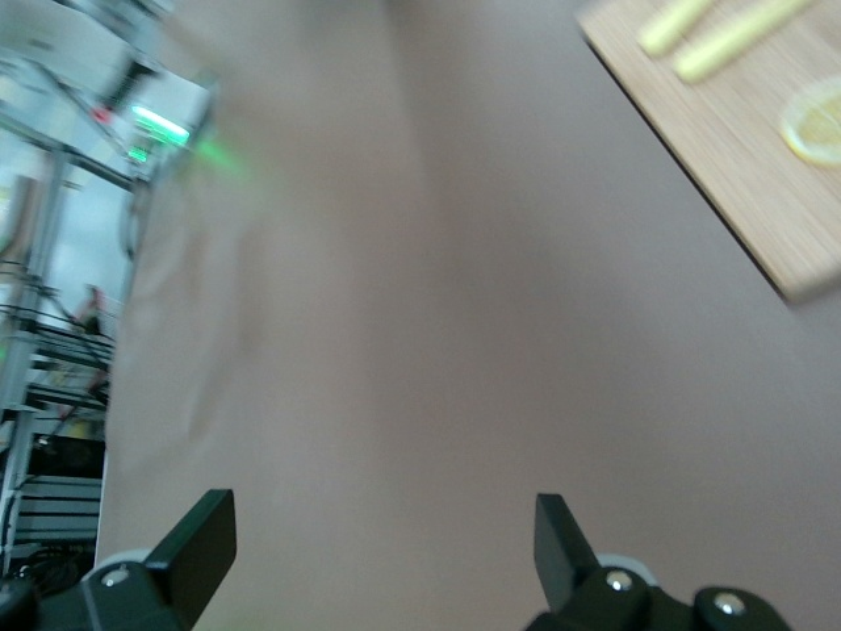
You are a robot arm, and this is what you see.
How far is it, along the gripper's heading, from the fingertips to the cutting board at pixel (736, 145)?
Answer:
Estimated 22.0 cm.
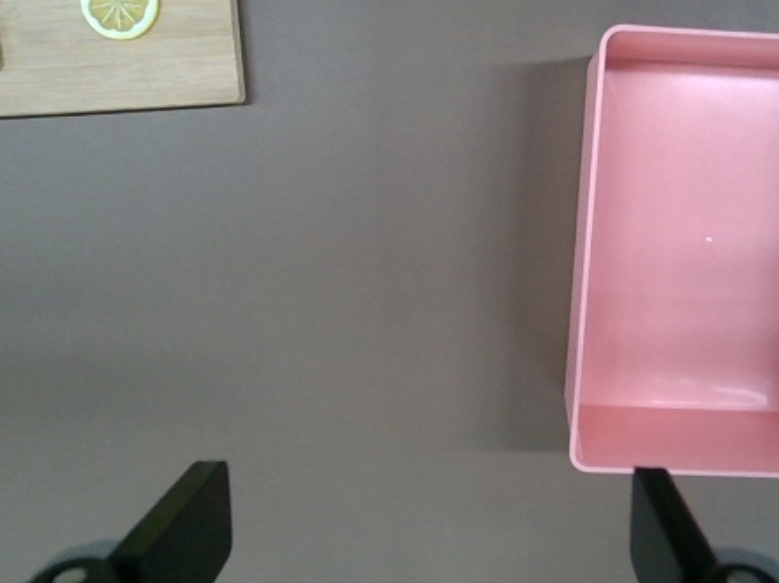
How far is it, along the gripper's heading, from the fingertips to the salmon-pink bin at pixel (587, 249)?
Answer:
Estimated 31.7 cm.
